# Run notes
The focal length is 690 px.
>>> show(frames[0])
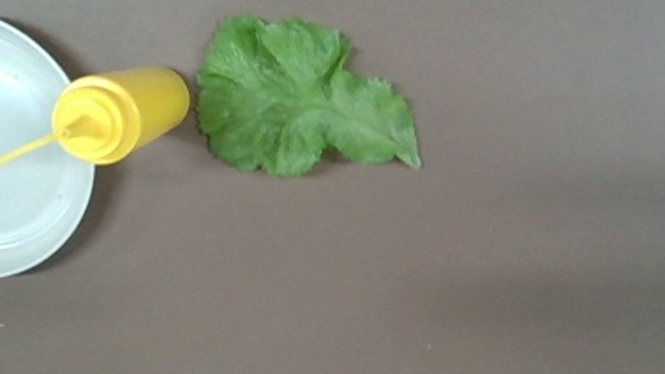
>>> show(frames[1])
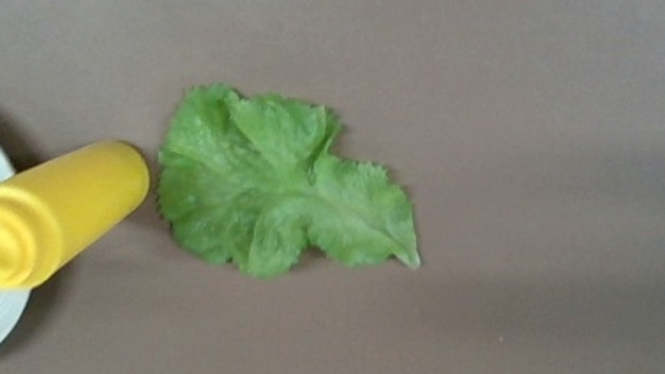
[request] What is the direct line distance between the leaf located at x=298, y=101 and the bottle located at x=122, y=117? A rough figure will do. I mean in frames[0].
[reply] 16 cm
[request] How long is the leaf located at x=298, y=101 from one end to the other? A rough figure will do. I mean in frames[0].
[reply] 15 cm
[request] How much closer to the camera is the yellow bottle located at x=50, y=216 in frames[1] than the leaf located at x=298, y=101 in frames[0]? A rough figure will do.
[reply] 20 cm
